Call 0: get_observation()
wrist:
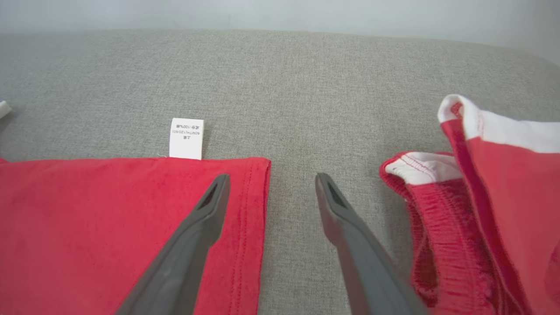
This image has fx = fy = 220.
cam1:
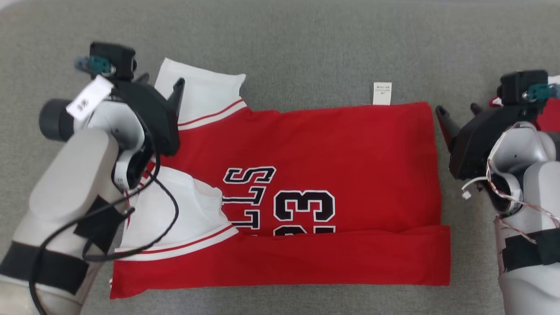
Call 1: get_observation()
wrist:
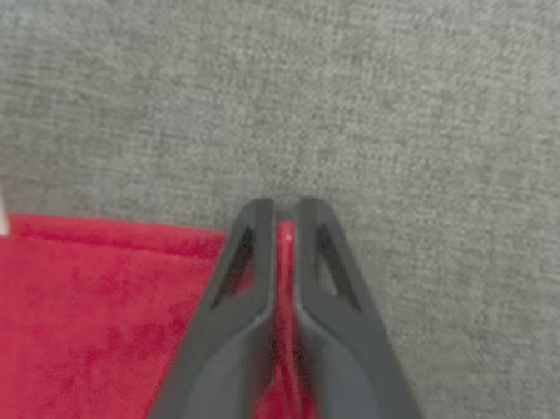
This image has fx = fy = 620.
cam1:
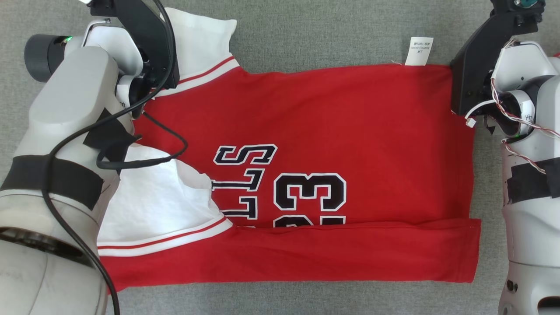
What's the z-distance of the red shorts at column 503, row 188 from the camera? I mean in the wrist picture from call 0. 0.100 m
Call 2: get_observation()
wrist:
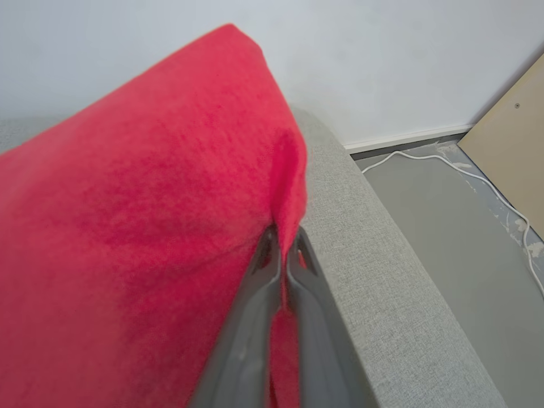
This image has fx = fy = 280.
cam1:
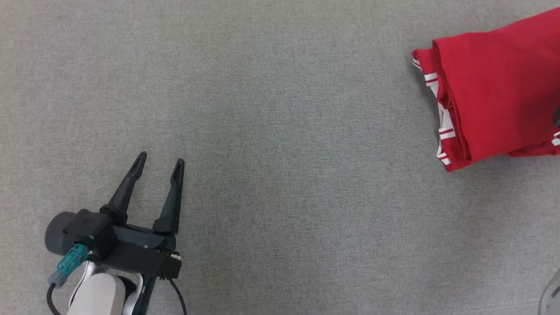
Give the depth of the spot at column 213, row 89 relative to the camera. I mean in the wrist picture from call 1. 0.096 m
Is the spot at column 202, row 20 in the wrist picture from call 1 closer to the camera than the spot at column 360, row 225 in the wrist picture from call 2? Yes
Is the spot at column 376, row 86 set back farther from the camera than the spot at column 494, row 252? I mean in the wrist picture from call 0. Yes
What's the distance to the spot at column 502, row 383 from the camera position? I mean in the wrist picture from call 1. 0.101 m
